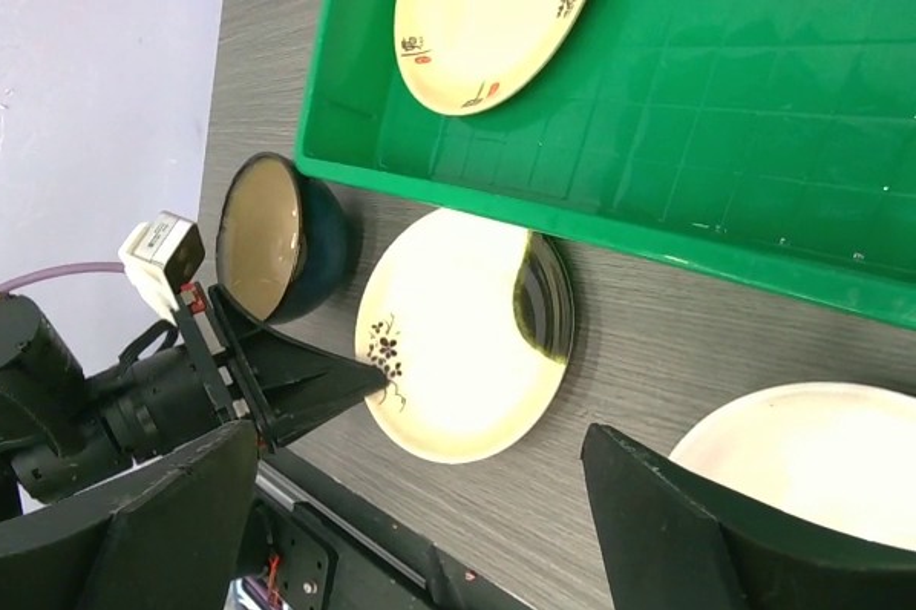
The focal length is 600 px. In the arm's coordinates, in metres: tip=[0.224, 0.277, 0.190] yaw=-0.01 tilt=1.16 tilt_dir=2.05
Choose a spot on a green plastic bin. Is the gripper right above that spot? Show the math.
Green plastic bin: pixel (726, 138)
Spot straight below the gripper: (705, 426)
Error right in the picture ~ 0.016 m
Error up in the picture ~ 0.125 m
Picture right, in the arm's axes = (cos(yaw), sin(yaw)) = (cos(-0.01), sin(-0.01)) = (1.000, -0.010)
Picture up, in the arm's axes = (-sin(yaw), cos(yaw)) = (0.010, 1.000)
Move = error right * picture right + error up * picture up = 0.016 * (1.000, -0.010) + 0.125 * (0.010, 1.000) = (0.017, 0.125) m
Goal = tip + move = (0.224, 0.277) + (0.017, 0.125) = (0.241, 0.402) m
Length of the move = sqrt(0.017**2 + 0.125**2) = 0.126 m
Lined up (within 0.02 m)? 0.126 >= 0.02, so no
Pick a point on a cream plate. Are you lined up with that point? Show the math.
Cream plate: pixel (818, 451)
Spot straight below the gripper: (705, 426)
Error right in the picture ~ 0.048 m
Error up in the picture ~ -0.009 m
Picture right, in the arm's axes = (cos(yaw), sin(yaw)) = (cos(-0.01), sin(-0.01)) = (1.000, -0.010)
Picture up, in the arm's axes = (-sin(yaw), cos(yaw)) = (0.010, 1.000)
Move = error right * picture right + error up * picture up = 0.048 * (1.000, -0.010) + (-0.009) * (0.010, 1.000) = (0.048, -0.009) m
Goal = tip + move = (0.224, 0.277) + (0.048, -0.009) = (0.272, 0.268) m
Length of the move = sqrt(0.048**2 + (-0.009)**2) = 0.049 m
Lined up (within 0.02 m)? 0.049 >= 0.02, so no
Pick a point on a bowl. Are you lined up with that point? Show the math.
Bowl: pixel (284, 245)
Spot straight below the gripper: (705, 426)
Error right in the picture ~ -0.249 m
Error up in the picture ~ 0.116 m
Picture right, in the arm's axes = (cos(yaw), sin(yaw)) = (cos(-0.01), sin(-0.01)) = (1.000, -0.010)
Picture up, in the arm's axes = (-sin(yaw), cos(yaw)) = (0.010, 1.000)
Move = error right * picture right + error up * picture up = -0.249 * (1.000, -0.010) + 0.116 * (0.010, 1.000) = (-0.248, 0.118) m
Goal = tip + move = (0.224, 0.277) + (-0.248, 0.118) = (-0.024, 0.395) m
Length of the move = sqrt((-0.248)**2 + 0.118**2) = 0.275 m
Lined up (within 0.02 m)? 0.275 >= 0.02, so no
